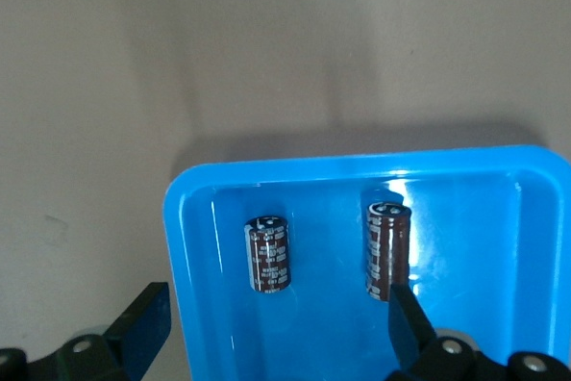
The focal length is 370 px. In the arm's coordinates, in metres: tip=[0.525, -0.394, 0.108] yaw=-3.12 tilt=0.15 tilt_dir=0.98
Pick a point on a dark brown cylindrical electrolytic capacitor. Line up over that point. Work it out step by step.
Dark brown cylindrical electrolytic capacitor: pixel (266, 235)
Spot straight below the gripper: (302, 216)
Gap right in the image ≈ -0.021 m
Gap up in the image ≈ -0.004 m
Image right, in the arm's axes = (cos(yaw), sin(yaw)) = (cos(-3.12), sin(-3.12)) = (-1.000, -0.022)
Image up, in the arm's axes = (-sin(yaw), cos(yaw)) = (0.022, -1.000)
Move = gap right × image right + gap up × image up = -0.021 × (-1.000, -0.022) + (-0.004) × (0.022, -1.000) = (0.021, 0.004) m
Goal = tip + move = (0.525, -0.394) + (0.021, 0.004) = (0.546, -0.390) m
Length of the move = √(0.021² + 0.004²) = 0.021 m
Lined up before moving (within 0.02 m)? 0.021 ≥ 0.02, so no
